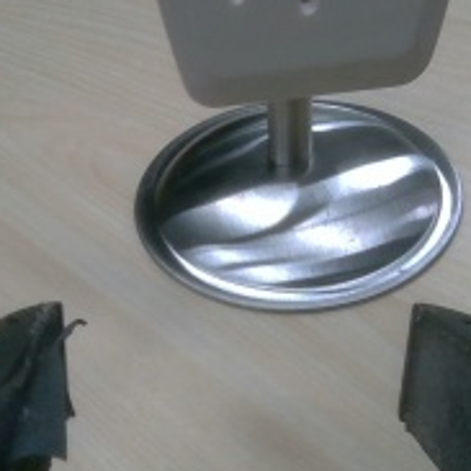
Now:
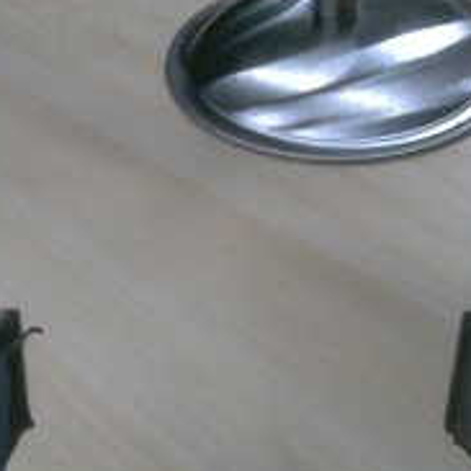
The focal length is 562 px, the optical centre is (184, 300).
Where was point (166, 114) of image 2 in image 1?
[131, 253]
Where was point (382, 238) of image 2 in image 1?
[319, 394]
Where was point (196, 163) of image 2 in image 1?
[155, 308]
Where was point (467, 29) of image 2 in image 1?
[415, 162]
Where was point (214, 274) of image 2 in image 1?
[161, 430]
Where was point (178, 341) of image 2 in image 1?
out of view
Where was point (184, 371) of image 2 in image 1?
out of view
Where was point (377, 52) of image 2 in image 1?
[329, 192]
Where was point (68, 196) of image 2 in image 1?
hidden
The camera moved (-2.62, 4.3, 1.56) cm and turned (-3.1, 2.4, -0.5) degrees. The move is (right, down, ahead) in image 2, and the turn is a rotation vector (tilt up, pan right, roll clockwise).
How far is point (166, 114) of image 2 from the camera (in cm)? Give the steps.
Match in image 1: (131, 253)
Lens distortion: small
Without the rotation = (131, 253) rotated by (3.1, -2.4, 0.5) degrees = (107, 221)
Disparity in y = 221 - 114 = 107 px
Pixels from centre = 221 - 300 = -79 px
Depth = (focal length * move down - pixels from centre * move ahead) / disparity = (562 * 4.3 - (-79) * 1.56) / 107 = (2416.6 - (-123.24)) / 107 = 2539.84 / 107 = 23.7 cm
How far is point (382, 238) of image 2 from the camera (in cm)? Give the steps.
Match in image 1: (319, 394)
Lens distortion: small
Without the rotation = (319, 394) rotated by (3.1, -2.4, 0.5) degrees = (293, 363)
Disparity in y = 363 - 238 = 125 px
Pixels from centre = 363 - 300 = 63 px
Depth = (focal length * move down - pixels from centre * move ahead) / disparity = (562 * 4.3 - 63 * 1.56) / 125 = (2416.6 - 98.28) / 125 = 2318.32 / 125 = 18.5 cm
